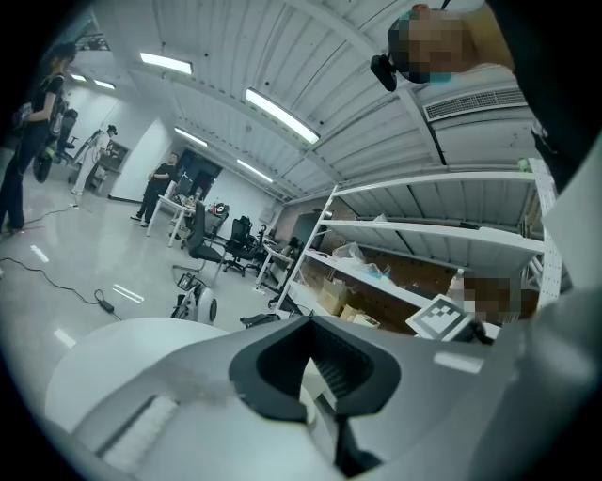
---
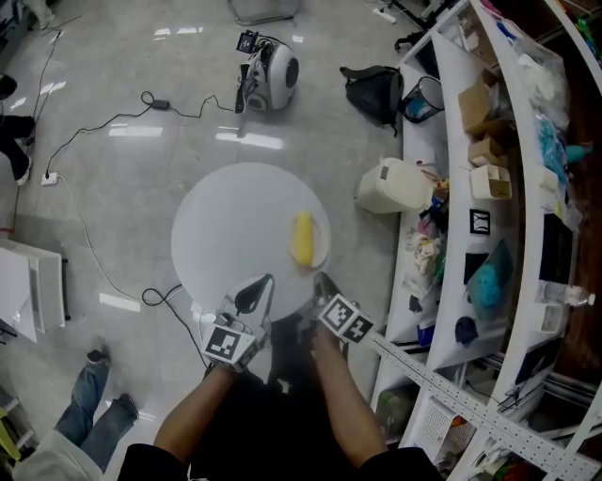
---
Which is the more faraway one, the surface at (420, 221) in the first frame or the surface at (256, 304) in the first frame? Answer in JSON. {"value": "surface at (256, 304) in the first frame"}
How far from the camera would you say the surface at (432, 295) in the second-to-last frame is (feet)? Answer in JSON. {"value_ft": 1.8}
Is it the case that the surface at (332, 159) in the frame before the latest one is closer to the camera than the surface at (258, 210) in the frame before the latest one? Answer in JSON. {"value": true}
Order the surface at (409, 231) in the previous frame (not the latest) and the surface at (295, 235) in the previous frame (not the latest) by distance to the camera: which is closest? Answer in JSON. {"value": "surface at (409, 231) in the previous frame (not the latest)"}
